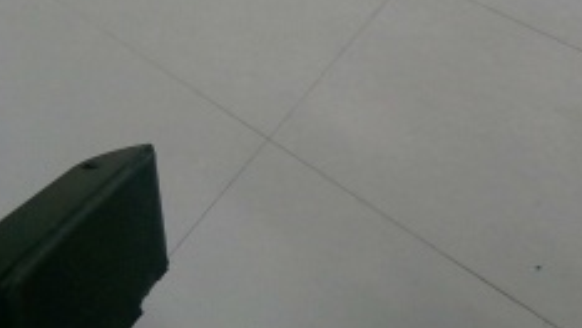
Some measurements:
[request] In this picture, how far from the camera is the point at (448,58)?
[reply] 19.8 centimetres.
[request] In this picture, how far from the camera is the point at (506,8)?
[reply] 20.0 centimetres.
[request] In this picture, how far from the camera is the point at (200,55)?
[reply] 22.7 centimetres.
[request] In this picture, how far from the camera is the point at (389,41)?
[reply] 20.7 centimetres.
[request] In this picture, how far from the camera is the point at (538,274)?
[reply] 15.9 centimetres.
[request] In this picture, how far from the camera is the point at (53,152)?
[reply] 22.4 centimetres.
